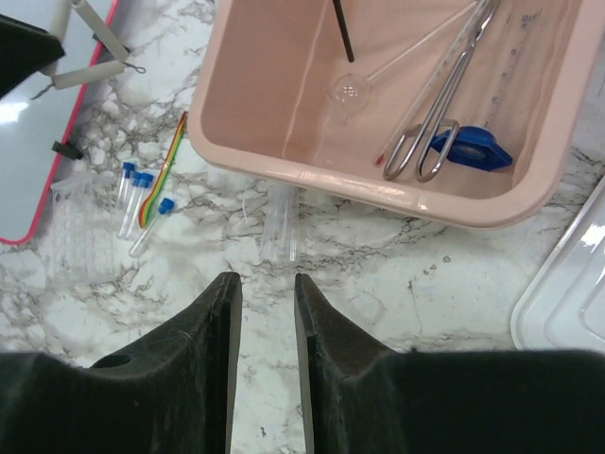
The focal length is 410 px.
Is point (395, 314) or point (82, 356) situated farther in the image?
point (82, 356)

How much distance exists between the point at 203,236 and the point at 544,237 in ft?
1.019

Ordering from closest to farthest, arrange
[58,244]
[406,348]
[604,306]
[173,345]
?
[173,345] < [604,306] < [406,348] < [58,244]

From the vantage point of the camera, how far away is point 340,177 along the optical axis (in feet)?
0.717

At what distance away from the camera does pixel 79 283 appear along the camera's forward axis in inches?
20.30

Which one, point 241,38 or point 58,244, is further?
point 58,244

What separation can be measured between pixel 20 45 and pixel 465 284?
35.3 cm

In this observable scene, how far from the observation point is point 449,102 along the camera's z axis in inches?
12.36

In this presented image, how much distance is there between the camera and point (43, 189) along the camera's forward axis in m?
0.533

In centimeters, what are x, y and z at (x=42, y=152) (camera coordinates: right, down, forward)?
(-34.3, -9.8, 52.0)

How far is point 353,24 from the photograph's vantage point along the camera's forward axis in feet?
1.259

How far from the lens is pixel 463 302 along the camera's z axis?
32.1 cm

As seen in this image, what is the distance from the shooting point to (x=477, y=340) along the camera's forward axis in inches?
12.39

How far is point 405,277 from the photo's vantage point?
34.2cm

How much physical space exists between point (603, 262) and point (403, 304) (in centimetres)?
13.7

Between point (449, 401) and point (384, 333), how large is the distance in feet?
1.072

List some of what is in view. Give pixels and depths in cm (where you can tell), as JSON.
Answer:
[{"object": "red-yellow rod", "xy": [162, 177], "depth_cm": 46.7}, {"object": "clear tube", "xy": [280, 222]}]

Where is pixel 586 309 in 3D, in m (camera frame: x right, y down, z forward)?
(0.187, 0.055, 0.278)
